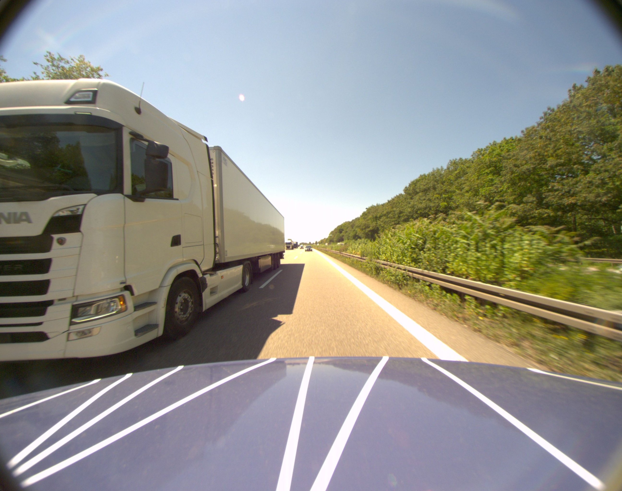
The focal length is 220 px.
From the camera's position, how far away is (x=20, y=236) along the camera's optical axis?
263 centimetres

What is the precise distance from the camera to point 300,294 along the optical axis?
24.4 ft

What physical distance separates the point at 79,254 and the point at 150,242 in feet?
2.34

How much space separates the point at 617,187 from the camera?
17247mm

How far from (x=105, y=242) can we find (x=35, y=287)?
967 mm

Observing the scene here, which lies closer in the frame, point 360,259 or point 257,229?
point 257,229

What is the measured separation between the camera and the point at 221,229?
5456mm

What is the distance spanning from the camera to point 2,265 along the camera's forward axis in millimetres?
2659

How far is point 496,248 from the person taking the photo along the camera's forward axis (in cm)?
465

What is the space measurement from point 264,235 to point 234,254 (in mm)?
4376

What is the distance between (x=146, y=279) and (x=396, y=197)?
8358 cm

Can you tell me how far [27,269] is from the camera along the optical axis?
263 cm

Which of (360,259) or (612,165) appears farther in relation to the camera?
(612,165)

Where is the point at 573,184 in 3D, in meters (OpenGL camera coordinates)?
(24.22, 5.85, -20.25)

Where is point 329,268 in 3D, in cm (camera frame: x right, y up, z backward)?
(117, -139, -1465)

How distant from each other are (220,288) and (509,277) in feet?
20.9

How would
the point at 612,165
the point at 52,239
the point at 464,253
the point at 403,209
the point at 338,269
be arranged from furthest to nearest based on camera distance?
the point at 403,209 → the point at 612,165 → the point at 338,269 → the point at 464,253 → the point at 52,239

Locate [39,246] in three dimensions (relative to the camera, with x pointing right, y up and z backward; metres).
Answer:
(-3.27, 0.01, -2.62)

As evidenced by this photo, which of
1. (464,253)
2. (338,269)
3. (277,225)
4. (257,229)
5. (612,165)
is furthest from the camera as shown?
(612,165)

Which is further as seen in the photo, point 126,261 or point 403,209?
point 403,209

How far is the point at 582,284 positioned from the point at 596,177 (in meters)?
27.0

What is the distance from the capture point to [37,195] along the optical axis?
8.87 ft

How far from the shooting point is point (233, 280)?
6173 mm
